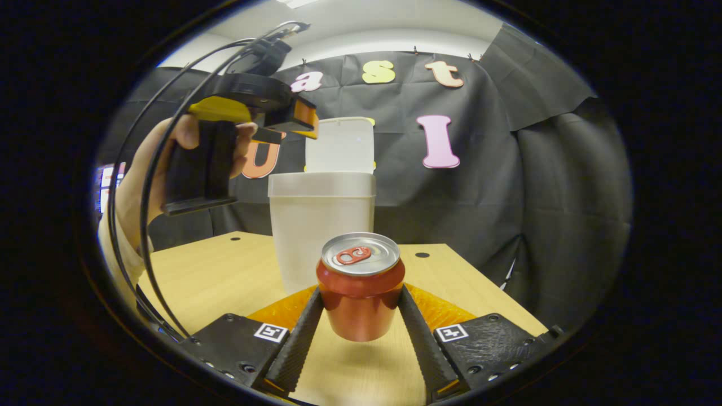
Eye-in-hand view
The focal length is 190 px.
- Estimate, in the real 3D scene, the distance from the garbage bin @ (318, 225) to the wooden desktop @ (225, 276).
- Approximately 14.8 inches.
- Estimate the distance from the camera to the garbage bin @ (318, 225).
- 11.5 inches.
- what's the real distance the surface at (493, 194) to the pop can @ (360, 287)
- approx 32.1 inches
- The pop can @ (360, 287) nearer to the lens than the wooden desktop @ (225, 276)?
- yes
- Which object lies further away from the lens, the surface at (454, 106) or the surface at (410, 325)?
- The surface at (454, 106) is the more distant one.
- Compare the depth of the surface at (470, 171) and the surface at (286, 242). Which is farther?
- It's the surface at (470, 171).
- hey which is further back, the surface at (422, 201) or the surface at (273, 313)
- Probably the surface at (422, 201).
